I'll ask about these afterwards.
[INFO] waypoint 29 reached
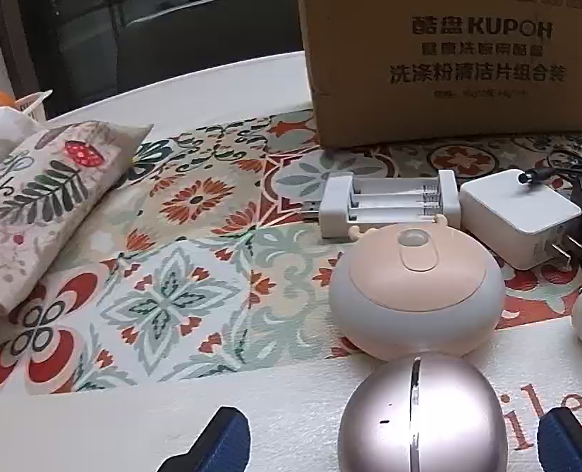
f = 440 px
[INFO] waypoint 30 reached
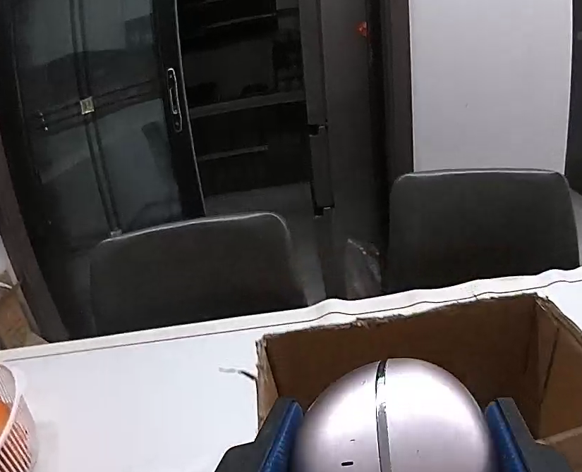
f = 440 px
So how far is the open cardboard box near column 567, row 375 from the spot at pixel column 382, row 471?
About 0.271 m.

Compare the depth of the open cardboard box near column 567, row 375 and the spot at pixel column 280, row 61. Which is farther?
The spot at pixel column 280, row 61.

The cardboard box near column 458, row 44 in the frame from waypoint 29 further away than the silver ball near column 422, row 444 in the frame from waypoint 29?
Yes.

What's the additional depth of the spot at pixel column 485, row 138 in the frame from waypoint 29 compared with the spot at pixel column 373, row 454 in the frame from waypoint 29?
About 0.193 m.

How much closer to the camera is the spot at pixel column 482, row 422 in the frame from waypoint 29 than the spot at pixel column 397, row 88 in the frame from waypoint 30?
1.163 m.

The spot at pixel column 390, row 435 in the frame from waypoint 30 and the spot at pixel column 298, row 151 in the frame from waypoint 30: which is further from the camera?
The spot at pixel column 298, row 151 in the frame from waypoint 30.

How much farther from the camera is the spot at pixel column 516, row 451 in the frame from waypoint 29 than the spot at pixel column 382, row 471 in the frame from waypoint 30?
0.039 m.

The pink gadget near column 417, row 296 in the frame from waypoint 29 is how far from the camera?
About 0.144 m.

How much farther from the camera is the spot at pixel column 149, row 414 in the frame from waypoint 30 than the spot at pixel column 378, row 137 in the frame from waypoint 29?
0.170 m.

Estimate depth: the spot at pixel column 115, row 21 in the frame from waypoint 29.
About 1.410 m.

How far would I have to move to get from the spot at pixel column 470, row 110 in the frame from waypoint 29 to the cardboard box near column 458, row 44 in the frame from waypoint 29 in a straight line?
About 0.050 m.

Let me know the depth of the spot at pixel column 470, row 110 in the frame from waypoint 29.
About 0.278 m.

